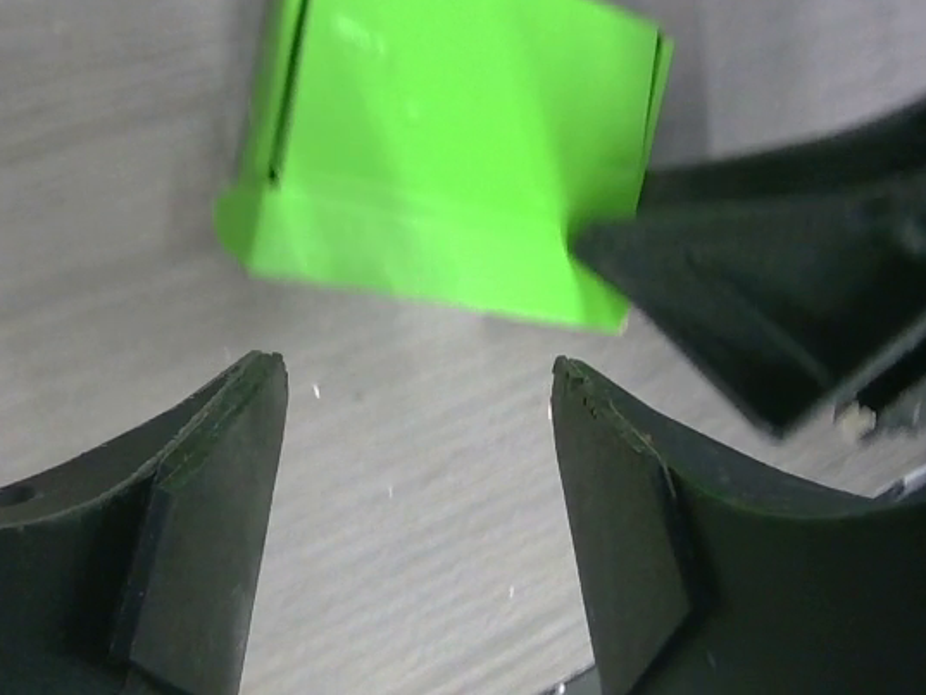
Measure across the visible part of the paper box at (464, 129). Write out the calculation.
True size ≈ 12.3 cm
Edges: (257, 72), (641, 178)
Size in pixels = √((641 - 257)² + (178 - 72)²) = 398 px
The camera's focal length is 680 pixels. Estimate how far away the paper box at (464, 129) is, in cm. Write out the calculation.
Distance from the camera = focal length · true size / size in pixels = 680 · 12.3 / 398 = 21.0 cm
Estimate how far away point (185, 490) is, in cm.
8.7
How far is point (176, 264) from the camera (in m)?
0.205
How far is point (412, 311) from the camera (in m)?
0.238
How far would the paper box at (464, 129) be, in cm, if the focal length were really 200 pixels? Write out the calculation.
Distance from the camera = focal length · true size / size in pixels = 200 · 12.3 / 398 = 6.2 cm
